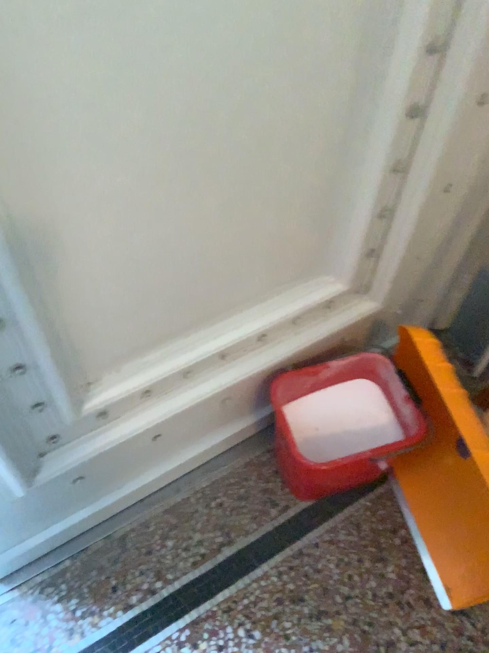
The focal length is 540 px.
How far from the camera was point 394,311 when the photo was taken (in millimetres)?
1392

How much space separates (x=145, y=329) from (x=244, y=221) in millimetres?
244

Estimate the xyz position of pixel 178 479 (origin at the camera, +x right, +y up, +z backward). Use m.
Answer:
(-0.16, -0.39, -1.31)

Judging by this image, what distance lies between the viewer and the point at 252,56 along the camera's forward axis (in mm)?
645

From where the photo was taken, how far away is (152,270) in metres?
0.81

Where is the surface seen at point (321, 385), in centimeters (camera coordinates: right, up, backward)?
(18, -15, -124)

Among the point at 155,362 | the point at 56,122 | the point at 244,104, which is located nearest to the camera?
the point at 56,122

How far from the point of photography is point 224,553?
121cm

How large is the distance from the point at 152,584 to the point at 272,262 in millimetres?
743

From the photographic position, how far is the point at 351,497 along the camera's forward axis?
1.29 m

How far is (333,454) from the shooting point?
114 centimetres

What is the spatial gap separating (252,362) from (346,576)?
0.52 metres

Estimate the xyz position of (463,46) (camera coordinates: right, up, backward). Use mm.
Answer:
(327, 406, -801)

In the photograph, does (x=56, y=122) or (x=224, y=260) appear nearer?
(x=56, y=122)

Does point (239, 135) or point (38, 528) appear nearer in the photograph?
point (239, 135)

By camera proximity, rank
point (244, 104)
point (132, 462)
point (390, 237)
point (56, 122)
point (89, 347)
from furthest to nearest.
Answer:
1. point (132, 462)
2. point (390, 237)
3. point (89, 347)
4. point (244, 104)
5. point (56, 122)

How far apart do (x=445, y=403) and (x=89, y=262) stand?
2.50 feet

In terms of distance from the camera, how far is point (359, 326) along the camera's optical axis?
4.42 feet

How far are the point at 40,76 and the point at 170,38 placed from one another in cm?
14

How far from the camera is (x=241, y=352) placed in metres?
1.11

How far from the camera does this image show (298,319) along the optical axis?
1143mm

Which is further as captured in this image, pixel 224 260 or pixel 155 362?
pixel 155 362

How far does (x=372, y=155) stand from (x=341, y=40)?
0.74 ft
